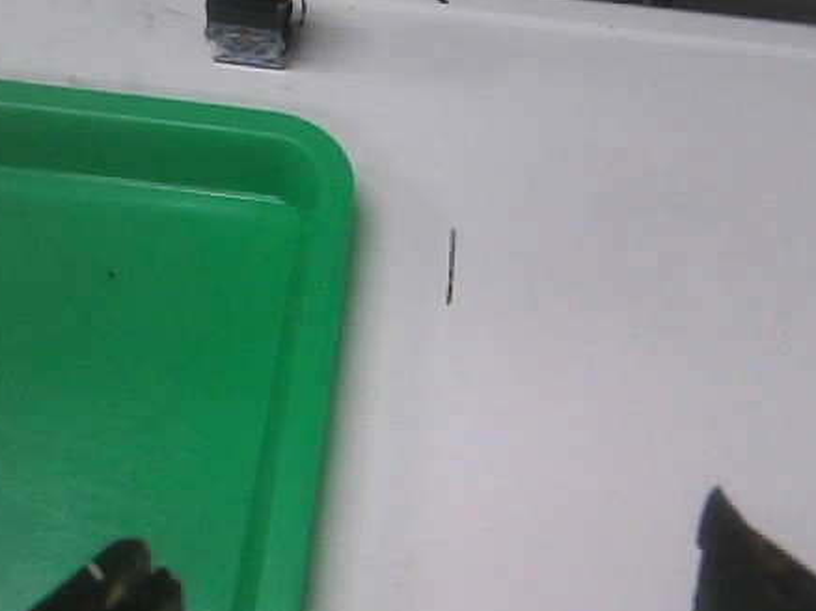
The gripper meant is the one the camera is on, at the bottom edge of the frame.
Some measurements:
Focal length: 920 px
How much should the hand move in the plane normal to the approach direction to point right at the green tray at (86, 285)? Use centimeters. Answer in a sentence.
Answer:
You'd move 13.4 centimetres left and 3.3 centimetres down.
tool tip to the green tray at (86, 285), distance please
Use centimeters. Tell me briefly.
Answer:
28.6 centimetres, roughly.
